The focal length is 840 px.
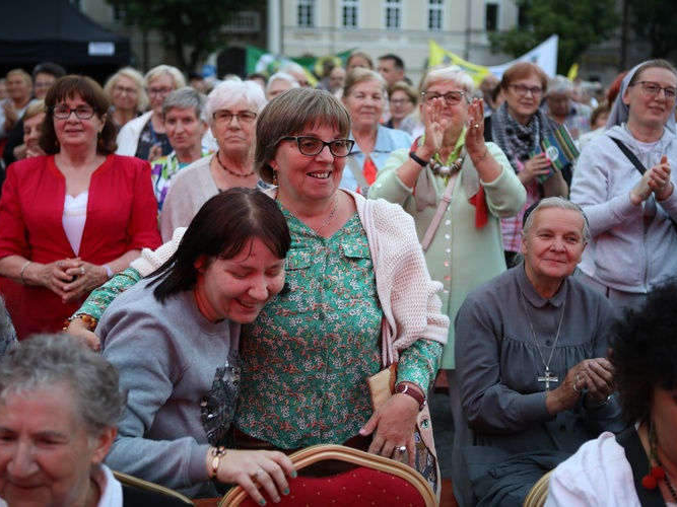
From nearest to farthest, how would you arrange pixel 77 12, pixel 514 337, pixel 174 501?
pixel 174 501 → pixel 514 337 → pixel 77 12

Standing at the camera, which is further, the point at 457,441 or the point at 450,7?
the point at 450,7

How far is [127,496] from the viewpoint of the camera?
7.22 ft

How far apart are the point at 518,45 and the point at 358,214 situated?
1830 inches

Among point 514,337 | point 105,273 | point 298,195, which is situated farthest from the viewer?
point 105,273

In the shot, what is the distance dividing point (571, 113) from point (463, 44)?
43.3m

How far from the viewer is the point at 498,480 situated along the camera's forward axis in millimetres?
3077

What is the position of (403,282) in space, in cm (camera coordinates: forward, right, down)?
(298, 23, 10)

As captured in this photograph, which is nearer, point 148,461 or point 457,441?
point 148,461

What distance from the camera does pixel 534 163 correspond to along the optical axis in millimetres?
5475

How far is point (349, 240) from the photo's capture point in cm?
293

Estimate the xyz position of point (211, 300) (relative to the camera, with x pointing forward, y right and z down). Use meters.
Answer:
(2.54, -0.38, 0.14)

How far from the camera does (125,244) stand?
4.61 metres

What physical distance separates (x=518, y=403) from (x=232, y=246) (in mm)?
1463

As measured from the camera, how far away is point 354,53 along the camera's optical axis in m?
10.3

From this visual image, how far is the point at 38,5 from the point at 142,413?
62.0 feet

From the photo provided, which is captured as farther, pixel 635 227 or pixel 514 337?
pixel 635 227

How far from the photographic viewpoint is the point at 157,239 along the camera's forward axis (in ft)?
15.2

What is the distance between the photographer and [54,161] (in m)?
4.58

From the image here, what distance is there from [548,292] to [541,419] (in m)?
0.59

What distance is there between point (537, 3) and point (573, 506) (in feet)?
153

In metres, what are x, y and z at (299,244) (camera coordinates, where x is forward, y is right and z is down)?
(2.89, -0.13, -0.03)

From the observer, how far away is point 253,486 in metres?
2.30
